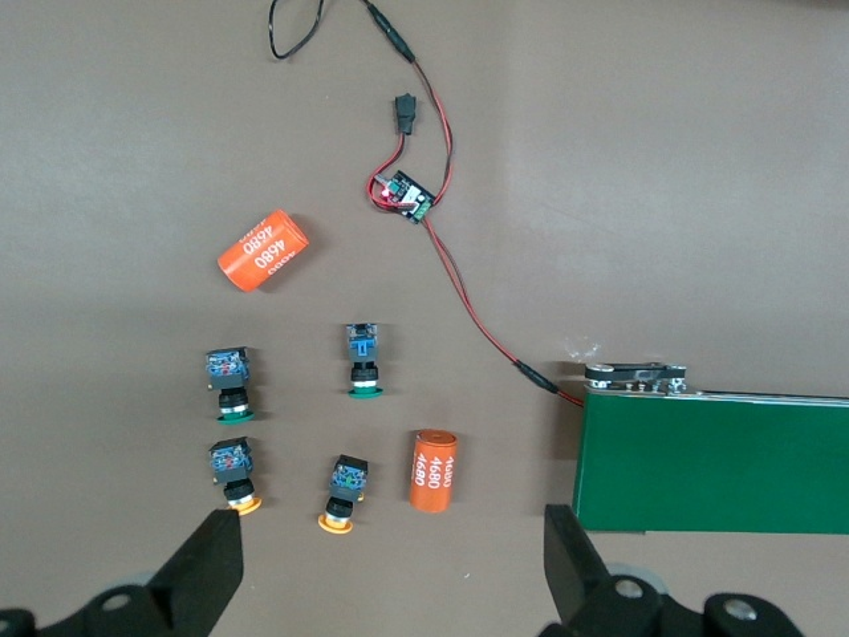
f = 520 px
Based on the wrist camera, what up or down move of the end effector aligns it with the orange cylinder at pixel (272,244)? No need to be exact. Tell me briefly. Answer: Around 11 cm up, I think.
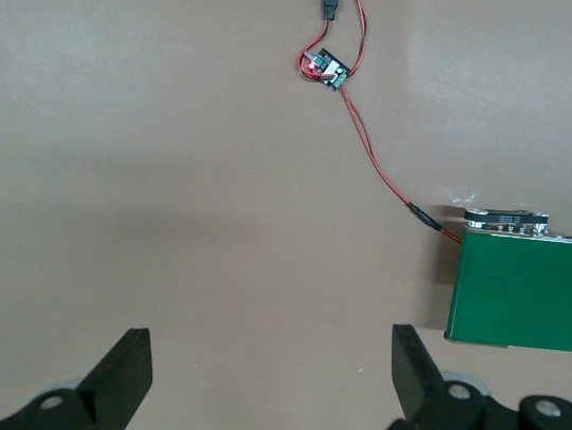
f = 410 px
Based on the wrist camera, what up or down move of the end effector aligns it with the small circuit board at pixel (325,64)? No need to be exact. Tell me briefly. Answer: Around 18 cm up, I think.
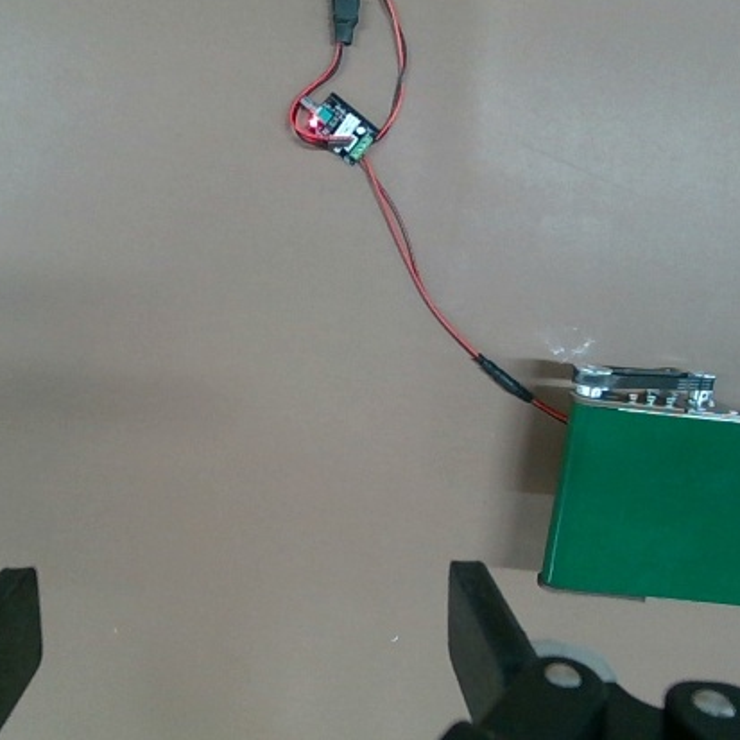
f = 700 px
Based on the wrist camera, what up or down move of the end effector aligns it with the small circuit board at pixel (335,120)? No need to be exact. Tell me briefly. Answer: Around 18 cm up, I think.
